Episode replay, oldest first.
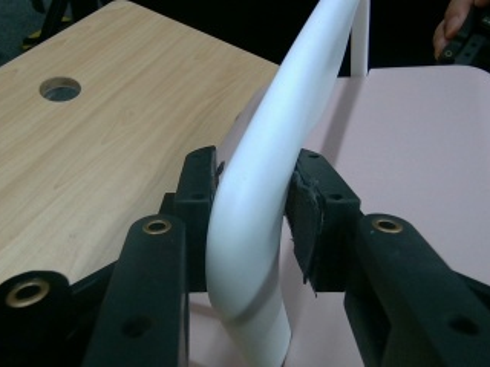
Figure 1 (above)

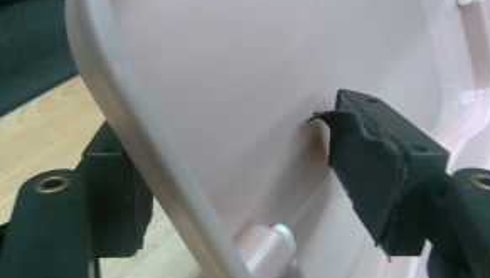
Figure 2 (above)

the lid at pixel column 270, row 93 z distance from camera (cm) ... 11.2
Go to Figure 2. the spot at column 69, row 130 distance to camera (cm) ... 31.9
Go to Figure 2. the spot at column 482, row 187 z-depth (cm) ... 6.9
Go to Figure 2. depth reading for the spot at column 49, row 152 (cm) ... 30.2
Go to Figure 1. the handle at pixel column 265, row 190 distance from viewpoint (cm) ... 8.9
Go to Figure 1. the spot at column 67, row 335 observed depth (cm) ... 6.0
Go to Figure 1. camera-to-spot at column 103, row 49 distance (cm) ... 48.2
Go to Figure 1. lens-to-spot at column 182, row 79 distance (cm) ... 48.4
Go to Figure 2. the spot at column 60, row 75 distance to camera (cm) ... 126.1
